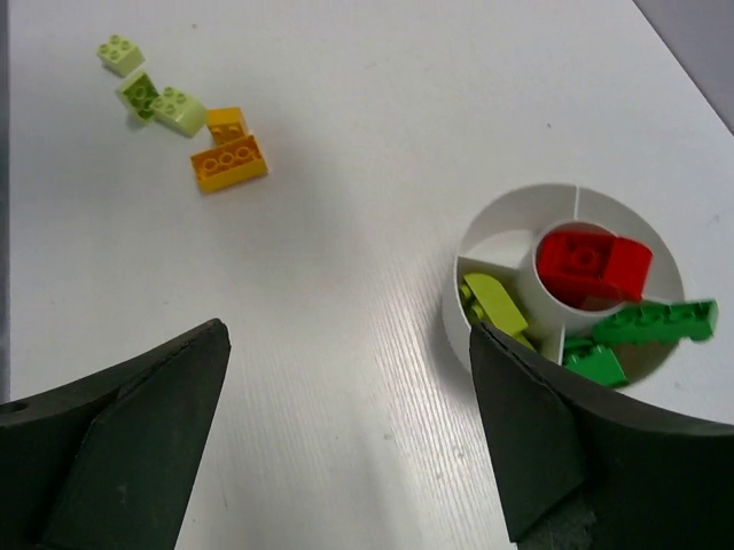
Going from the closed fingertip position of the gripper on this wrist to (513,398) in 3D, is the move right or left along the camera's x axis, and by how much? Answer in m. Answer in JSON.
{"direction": "right", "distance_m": 0.041}

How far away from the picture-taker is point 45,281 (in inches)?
15.77

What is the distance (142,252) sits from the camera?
40.8 centimetres

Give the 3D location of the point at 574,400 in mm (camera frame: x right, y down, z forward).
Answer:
(38, 22, 83)

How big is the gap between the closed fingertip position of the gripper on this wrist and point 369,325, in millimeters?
229

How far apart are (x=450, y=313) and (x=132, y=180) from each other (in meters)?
0.34

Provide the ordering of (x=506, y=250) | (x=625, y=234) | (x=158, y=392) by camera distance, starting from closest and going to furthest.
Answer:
(x=158, y=392) < (x=625, y=234) < (x=506, y=250)

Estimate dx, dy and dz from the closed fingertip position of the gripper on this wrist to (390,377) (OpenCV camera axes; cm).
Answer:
(2.5, 6.1, 21.2)

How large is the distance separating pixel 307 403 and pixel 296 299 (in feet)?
0.29

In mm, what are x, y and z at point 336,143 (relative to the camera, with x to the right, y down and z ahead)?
(-31, -137, 446)

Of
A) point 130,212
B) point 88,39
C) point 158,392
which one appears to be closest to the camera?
point 158,392

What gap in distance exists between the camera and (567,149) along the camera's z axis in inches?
17.20

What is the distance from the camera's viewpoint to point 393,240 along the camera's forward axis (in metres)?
0.41

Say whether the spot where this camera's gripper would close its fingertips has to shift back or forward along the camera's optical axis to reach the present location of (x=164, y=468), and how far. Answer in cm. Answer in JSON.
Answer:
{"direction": "back", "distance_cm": 4.5}

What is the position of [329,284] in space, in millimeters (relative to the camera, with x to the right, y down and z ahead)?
(-33, 3, 392)

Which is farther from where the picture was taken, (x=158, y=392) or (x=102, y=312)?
(x=102, y=312)

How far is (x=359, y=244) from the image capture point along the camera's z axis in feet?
1.33

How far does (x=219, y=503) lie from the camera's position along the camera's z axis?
331mm

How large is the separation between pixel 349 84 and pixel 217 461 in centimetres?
38.3

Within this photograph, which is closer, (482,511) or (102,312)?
(482,511)

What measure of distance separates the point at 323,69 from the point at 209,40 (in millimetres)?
140

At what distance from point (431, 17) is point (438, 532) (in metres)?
0.52

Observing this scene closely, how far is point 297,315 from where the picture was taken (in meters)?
0.38

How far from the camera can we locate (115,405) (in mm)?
83

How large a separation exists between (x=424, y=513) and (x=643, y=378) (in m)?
0.18

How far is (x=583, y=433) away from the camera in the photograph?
0.07 metres
